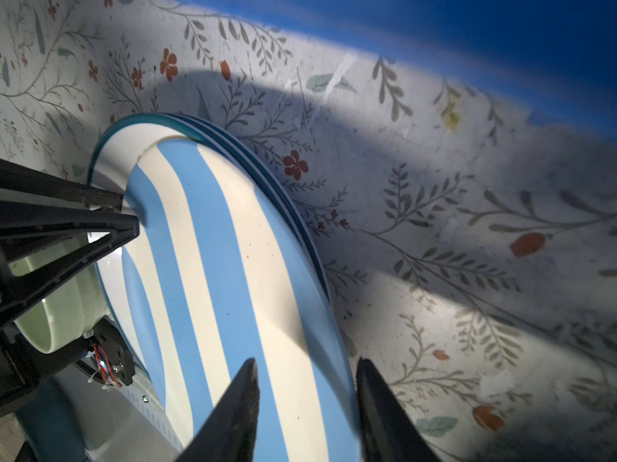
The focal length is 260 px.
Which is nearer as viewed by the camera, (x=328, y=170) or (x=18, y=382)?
(x=328, y=170)

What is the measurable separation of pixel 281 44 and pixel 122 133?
9.5cm

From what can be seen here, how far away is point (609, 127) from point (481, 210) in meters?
0.039

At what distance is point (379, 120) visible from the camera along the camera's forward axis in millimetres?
108

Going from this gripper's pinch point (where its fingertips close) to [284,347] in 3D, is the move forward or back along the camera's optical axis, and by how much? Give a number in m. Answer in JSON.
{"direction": "forward", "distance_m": 0.023}

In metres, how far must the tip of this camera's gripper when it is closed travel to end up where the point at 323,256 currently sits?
0.059

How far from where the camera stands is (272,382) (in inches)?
5.04

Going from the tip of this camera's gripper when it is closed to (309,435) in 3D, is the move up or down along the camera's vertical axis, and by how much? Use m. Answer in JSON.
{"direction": "down", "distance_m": 0.040}

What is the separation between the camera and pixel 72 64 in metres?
0.211

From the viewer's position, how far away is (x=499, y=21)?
0.256 ft

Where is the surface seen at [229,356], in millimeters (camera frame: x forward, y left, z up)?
(147, 44, -66)

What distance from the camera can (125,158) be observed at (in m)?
0.153

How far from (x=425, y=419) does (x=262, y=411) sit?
3.38 inches

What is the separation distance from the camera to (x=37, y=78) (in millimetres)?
247

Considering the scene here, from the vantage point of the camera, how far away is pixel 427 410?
135mm

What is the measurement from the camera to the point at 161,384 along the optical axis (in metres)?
0.199

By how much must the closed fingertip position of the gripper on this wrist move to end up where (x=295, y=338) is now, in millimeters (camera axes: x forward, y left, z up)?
(17, 5, 5)

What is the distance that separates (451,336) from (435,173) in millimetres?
69

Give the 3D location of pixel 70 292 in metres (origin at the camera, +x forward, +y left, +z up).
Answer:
(0.200, 0.182, -0.044)

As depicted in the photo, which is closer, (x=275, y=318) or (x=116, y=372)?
(x=275, y=318)

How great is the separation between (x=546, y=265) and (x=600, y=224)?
0.019 meters

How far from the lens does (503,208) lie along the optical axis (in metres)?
0.095

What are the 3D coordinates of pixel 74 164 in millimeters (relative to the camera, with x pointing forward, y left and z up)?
(259, 235, 63)

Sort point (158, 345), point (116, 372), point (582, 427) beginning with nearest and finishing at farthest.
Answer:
point (582, 427), point (158, 345), point (116, 372)

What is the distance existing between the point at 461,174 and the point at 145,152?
155 millimetres

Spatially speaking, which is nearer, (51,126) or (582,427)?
(582,427)

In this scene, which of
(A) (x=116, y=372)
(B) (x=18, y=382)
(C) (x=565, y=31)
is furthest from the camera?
(A) (x=116, y=372)
